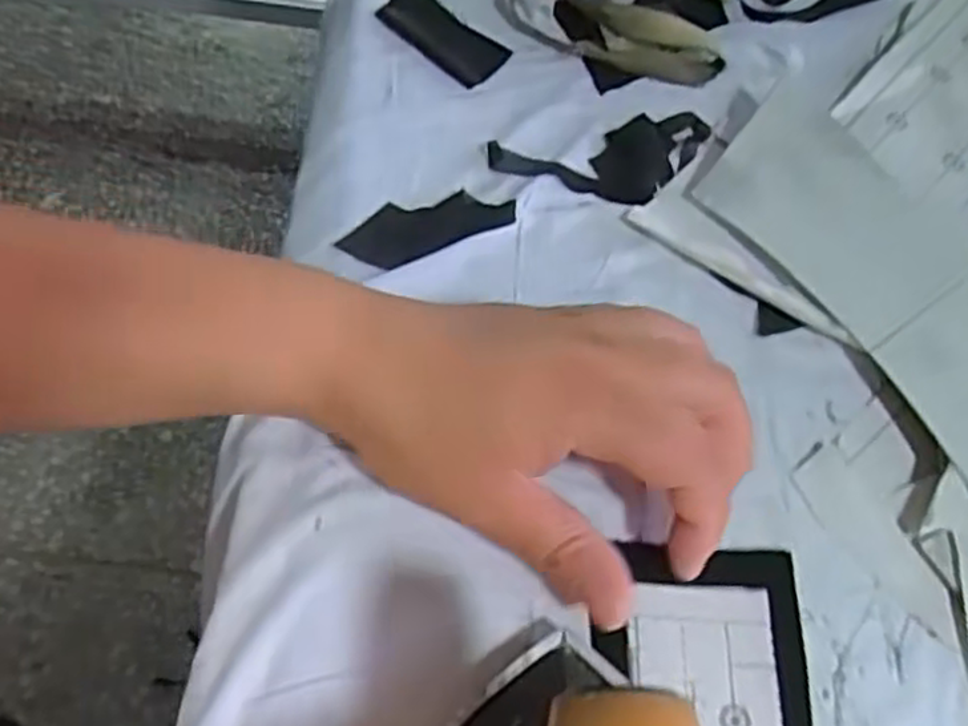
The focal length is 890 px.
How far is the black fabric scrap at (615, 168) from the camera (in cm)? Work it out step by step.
Endpoints: (489, 167), (710, 127)
Actual size ≈ 9.2 cm
Size in pixels = √((710 - 489)² + (167 - 127)²) = 225 px
Distance from the camera = focal length × actual size / size in pixels = 890 × 9.2 / 225 = 36.4 cm
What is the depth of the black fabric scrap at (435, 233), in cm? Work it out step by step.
Endpoints: (356, 259), (513, 199)
Actual size ≈ 6.5 cm
Size in pixels = √((513 - 356)² + (259 - 199)²) = 168 px
Distance from the camera = focal length × actual size / size in pixels = 890 × 6.5 / 168 = 34.4 cm
